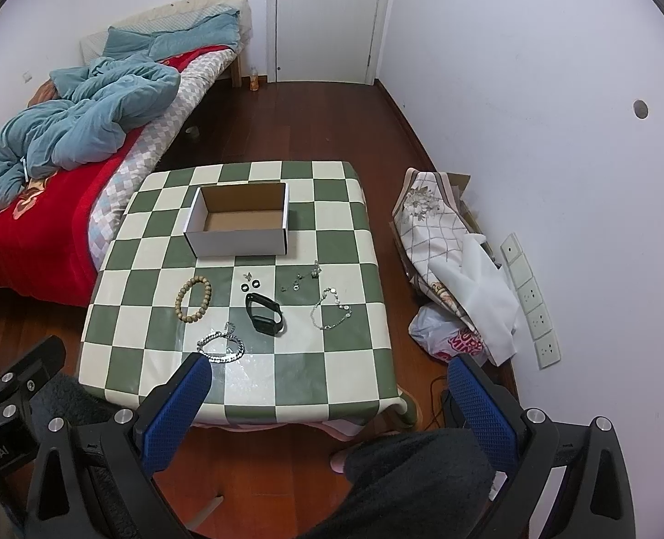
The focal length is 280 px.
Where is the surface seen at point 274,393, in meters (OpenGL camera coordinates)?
(-0.083, -0.179, -0.376)

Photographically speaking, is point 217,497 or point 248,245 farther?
point 217,497

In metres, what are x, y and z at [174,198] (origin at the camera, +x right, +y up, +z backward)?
(-0.369, 0.167, -0.573)

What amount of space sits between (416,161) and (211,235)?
1391mm

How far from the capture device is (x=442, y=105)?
3.796 feet

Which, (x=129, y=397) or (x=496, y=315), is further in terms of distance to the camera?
(x=496, y=315)

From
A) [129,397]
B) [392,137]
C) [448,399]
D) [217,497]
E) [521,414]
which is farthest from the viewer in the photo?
[392,137]

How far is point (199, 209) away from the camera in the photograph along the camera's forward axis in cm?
50.2

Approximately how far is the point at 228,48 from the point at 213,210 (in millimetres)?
1681

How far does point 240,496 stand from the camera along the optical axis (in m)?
0.58

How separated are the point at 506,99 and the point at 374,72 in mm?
1776

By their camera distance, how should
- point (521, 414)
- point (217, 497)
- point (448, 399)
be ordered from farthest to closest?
point (448, 399) > point (217, 497) > point (521, 414)

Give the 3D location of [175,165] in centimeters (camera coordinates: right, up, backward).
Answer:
(-87.1, 58.2, -132.3)

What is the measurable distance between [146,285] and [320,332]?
33.7 cm

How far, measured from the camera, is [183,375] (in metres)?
0.08

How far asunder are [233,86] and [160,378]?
2466 millimetres

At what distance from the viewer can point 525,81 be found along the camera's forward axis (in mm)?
589

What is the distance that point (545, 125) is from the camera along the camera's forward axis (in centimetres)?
57.3

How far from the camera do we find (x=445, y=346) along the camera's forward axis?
0.77 m

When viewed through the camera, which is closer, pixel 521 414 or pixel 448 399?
pixel 521 414

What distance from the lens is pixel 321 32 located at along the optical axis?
1.68m

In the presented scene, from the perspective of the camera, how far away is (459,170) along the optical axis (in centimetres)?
110.6

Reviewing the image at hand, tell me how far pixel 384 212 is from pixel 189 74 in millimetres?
1221
